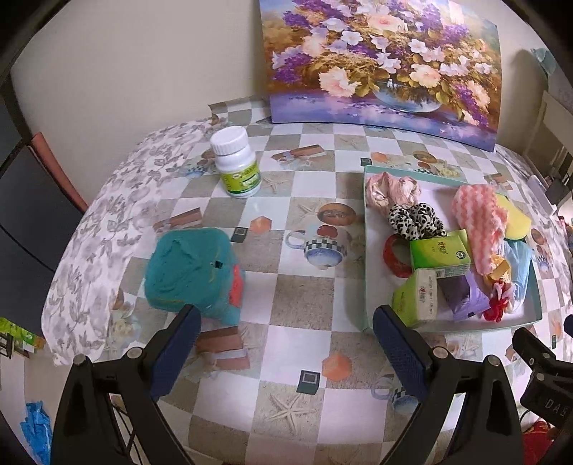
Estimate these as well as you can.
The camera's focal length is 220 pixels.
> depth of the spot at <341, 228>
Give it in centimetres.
27.8 cm.
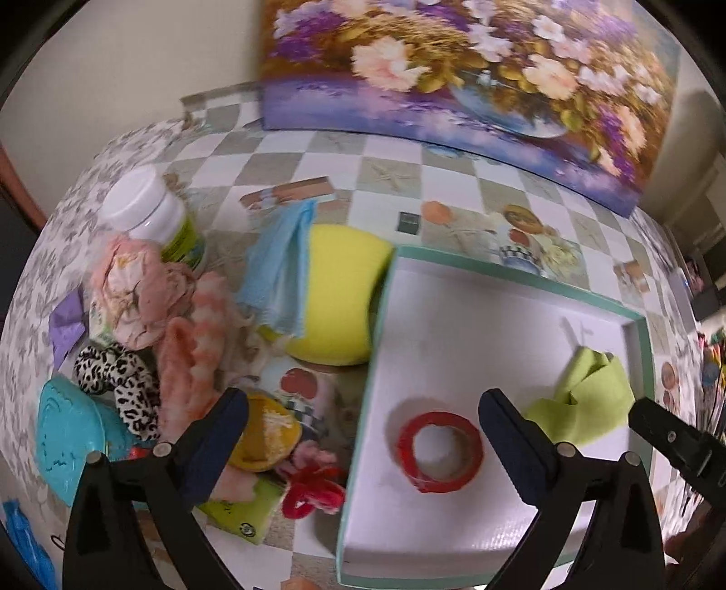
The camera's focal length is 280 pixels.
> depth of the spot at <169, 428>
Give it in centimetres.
11.5 cm.
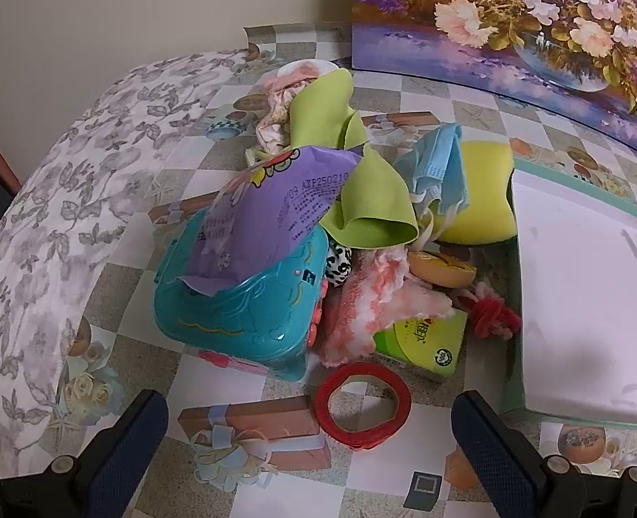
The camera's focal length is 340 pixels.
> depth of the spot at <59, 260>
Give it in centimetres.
28.4 cm.
